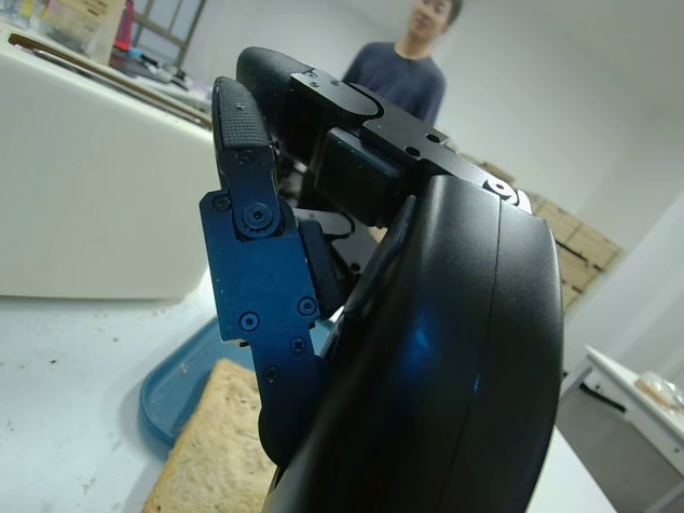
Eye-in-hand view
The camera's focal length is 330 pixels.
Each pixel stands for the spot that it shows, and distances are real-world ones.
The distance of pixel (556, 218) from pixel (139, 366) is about 3.7 meters.
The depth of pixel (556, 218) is 3.2 meters.
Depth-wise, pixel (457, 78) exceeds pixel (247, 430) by 2.8 meters.
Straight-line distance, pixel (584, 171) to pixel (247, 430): 4.0 meters.
